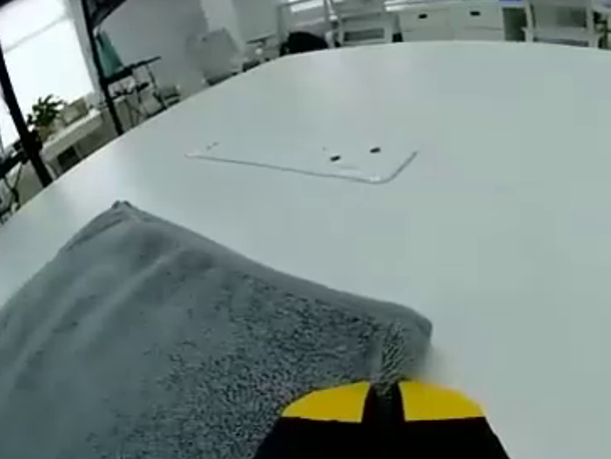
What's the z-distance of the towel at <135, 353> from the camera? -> 15.8cm
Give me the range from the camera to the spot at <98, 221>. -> 31.1cm
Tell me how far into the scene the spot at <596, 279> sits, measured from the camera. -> 12.6cm
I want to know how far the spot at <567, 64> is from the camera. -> 39.6cm
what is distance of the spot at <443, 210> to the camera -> 20.4cm
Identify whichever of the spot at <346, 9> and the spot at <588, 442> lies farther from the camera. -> The spot at <346, 9>
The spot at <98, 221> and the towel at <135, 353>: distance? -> 20.4cm
